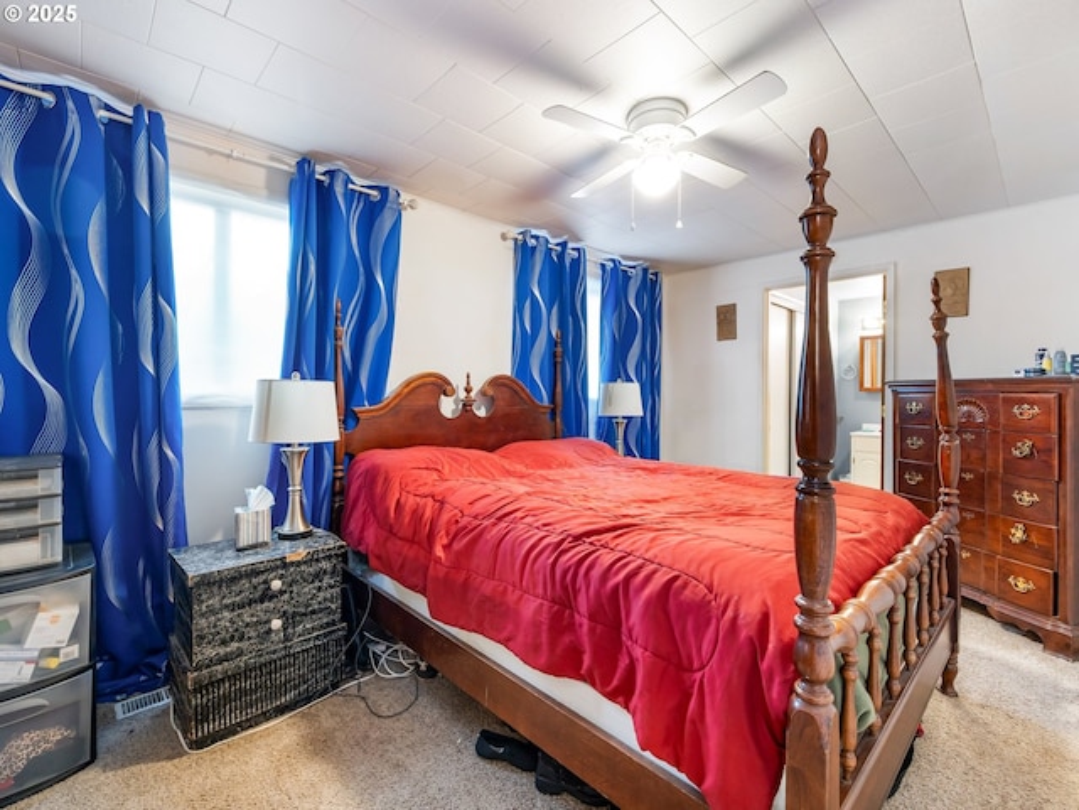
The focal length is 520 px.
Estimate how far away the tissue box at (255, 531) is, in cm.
207.4
